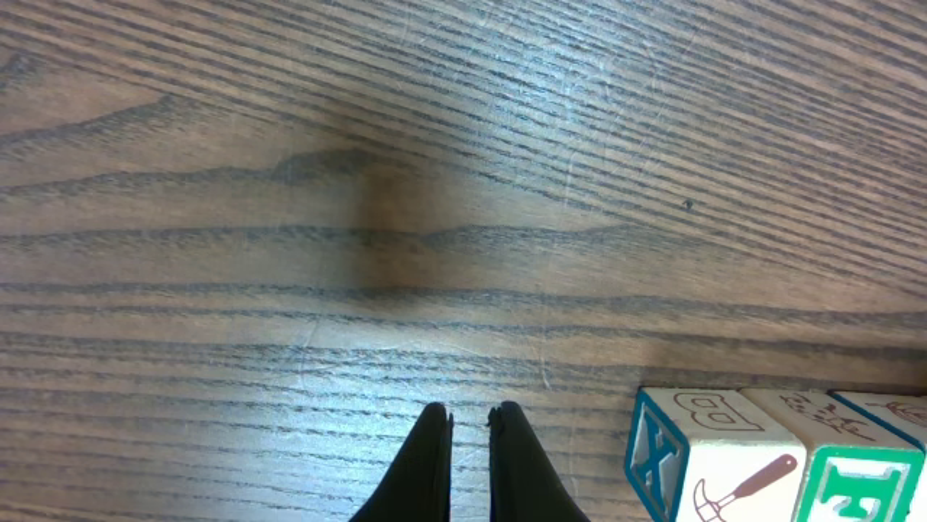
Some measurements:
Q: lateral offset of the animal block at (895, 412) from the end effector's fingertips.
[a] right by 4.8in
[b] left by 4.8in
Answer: [a]
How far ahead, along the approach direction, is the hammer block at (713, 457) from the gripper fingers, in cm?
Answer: 0.9cm.
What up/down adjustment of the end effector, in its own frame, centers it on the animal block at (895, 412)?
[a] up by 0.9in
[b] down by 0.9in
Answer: [b]
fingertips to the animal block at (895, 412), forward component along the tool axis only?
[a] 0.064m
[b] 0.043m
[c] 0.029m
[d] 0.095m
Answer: [c]
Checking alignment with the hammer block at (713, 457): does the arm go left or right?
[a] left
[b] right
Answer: [b]
